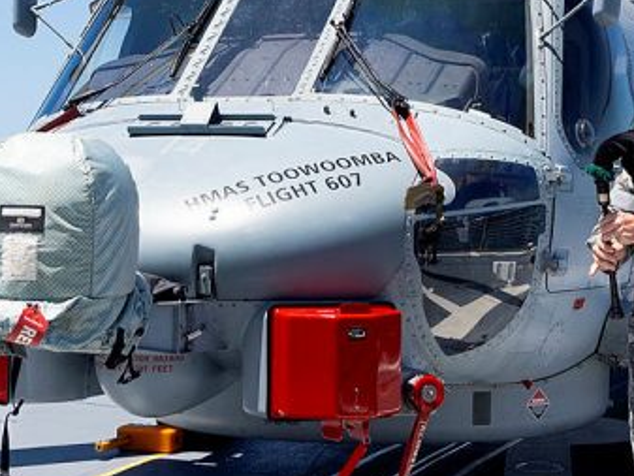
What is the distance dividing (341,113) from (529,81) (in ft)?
3.08

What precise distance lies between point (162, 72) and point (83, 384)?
5.74ft

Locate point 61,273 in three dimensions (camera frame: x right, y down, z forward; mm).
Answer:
(-745, 104, 3889)

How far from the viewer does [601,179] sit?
430 centimetres

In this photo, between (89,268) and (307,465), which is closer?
(89,268)

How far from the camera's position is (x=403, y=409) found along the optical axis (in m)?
4.77

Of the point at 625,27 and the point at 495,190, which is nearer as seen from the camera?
the point at 495,190

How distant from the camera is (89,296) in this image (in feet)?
12.8

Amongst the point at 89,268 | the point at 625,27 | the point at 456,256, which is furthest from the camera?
the point at 625,27

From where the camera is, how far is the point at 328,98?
529cm

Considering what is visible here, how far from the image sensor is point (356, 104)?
5.24m

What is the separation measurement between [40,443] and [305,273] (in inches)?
159

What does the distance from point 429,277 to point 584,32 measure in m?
1.65

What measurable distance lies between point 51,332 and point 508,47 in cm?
263

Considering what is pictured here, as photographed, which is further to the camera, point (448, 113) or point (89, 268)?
point (448, 113)

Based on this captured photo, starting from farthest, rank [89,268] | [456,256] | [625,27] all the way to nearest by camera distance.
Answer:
[625,27] → [456,256] → [89,268]

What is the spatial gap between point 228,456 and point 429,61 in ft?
9.22

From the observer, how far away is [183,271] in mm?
4360

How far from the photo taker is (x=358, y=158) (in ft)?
15.4

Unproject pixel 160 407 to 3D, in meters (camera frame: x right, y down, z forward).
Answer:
(-0.56, 0.61, 4.79)

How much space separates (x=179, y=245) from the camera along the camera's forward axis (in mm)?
4370

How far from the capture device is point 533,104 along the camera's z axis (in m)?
5.56

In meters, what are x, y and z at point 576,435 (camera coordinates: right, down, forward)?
(1.59, 1.21, 8.13)
